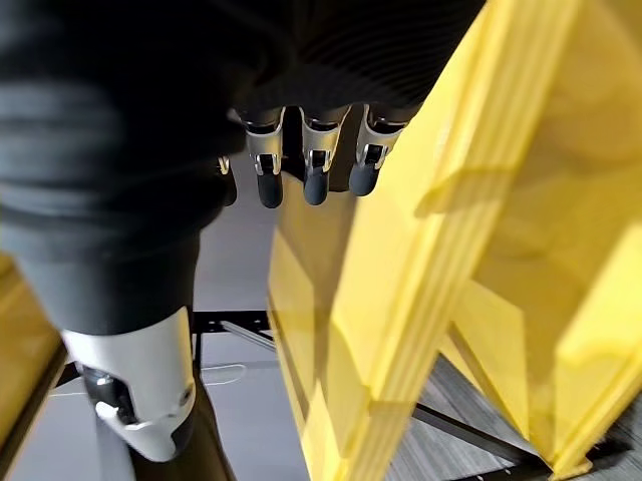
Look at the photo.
nearer the camera? pixel [252, 116] or pixel [93, 340]
pixel [93, 340]
the depth at pixel [434, 157]? Round it.
roughly 17 cm
Give me the range from the camera to pixel [94, 323]. Round it.
roughly 7 cm
From where this photo was taken, how far away is pixel [179, 392]? Round it.
roughly 9 cm
What's the distance to pixel [96, 368] from the camera position? Round it.
roughly 7 cm
Compute the depth of pixel [190, 364] in camera coordinates. Round it.
roughly 9 cm
Distance, pixel [252, 116] to pixel [190, 364]? Round it.
roughly 9 cm
